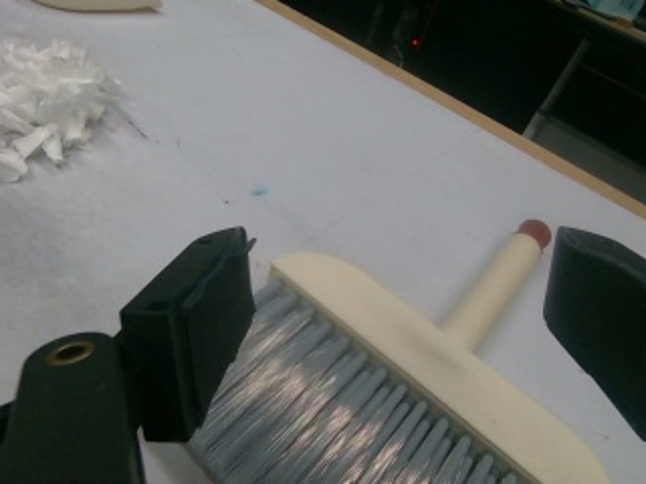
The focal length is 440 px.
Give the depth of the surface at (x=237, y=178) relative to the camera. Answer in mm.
266

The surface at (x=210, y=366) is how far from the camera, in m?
0.079

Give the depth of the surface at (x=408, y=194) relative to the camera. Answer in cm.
30.2

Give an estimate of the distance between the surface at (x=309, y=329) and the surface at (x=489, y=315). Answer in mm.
99

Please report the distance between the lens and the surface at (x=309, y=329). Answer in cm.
18.4

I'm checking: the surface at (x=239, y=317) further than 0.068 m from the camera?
Yes.

